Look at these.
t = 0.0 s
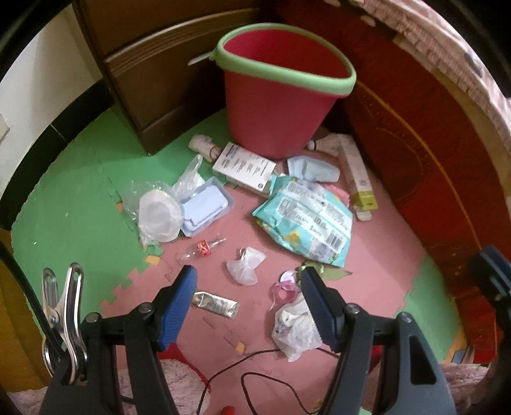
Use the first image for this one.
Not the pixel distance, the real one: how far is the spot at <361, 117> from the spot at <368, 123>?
about 22 millimeters
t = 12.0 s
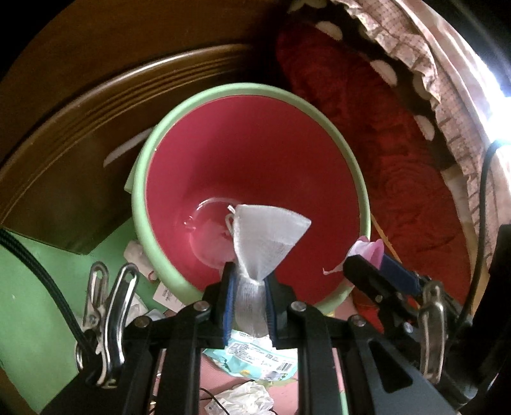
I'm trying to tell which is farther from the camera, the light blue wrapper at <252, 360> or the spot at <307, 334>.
the light blue wrapper at <252, 360>
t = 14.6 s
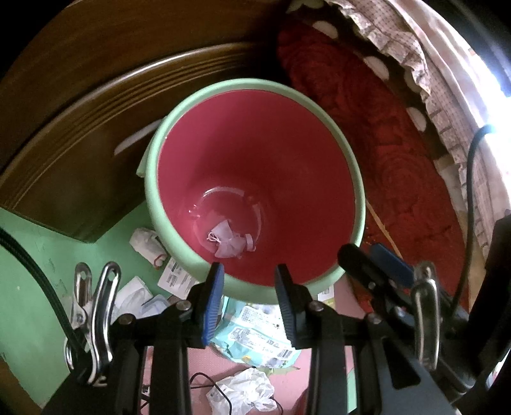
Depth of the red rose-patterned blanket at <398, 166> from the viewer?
about 200 millimeters
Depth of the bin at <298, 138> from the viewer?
about 251 millimeters
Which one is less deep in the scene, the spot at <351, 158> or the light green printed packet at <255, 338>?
the spot at <351, 158>
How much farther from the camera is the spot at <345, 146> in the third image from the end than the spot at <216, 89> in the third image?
249 millimeters
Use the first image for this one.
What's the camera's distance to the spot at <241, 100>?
about 284 millimeters
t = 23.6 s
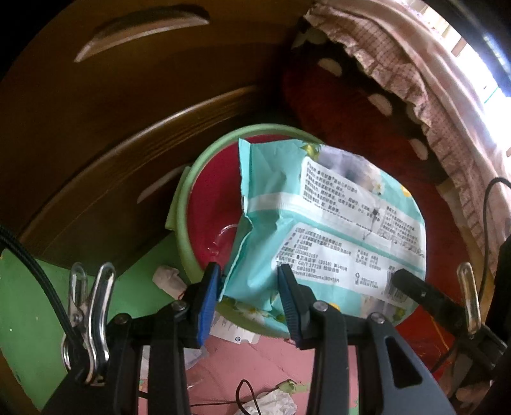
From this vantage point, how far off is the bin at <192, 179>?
about 189 millimeters
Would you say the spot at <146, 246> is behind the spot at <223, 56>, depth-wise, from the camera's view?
yes
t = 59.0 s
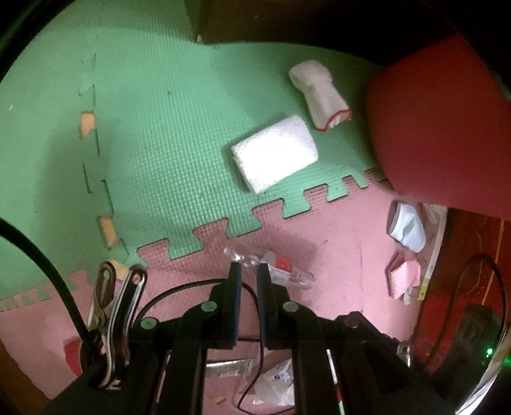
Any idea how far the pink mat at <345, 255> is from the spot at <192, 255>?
about 183 millimeters
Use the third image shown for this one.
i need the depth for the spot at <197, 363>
about 309 millimeters
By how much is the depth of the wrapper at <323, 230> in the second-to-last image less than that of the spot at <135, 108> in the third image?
41 millimeters
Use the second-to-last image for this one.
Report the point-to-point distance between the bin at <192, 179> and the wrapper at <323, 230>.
about 134 millimeters
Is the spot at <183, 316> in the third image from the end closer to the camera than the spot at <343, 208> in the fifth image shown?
yes
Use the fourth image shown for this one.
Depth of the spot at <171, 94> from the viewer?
about 140 millimeters
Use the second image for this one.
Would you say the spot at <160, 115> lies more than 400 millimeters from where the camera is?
no
